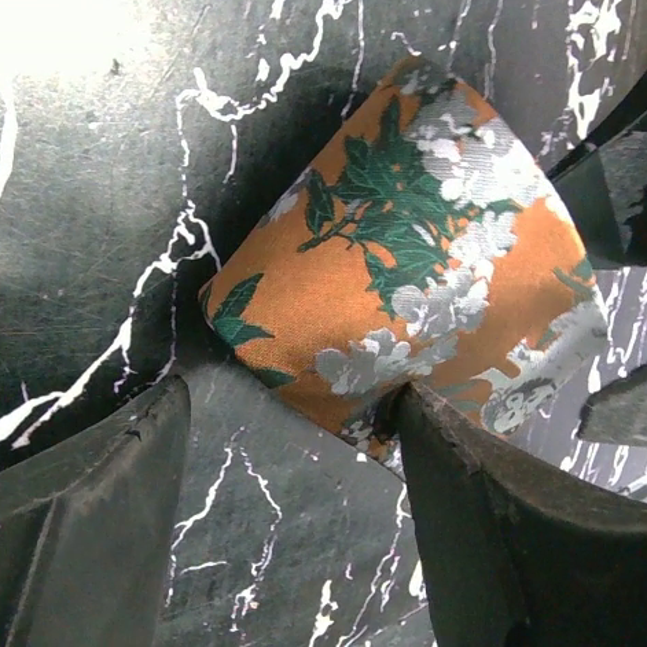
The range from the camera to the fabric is 125 millimeters.
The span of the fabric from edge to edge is 85 millimeters.
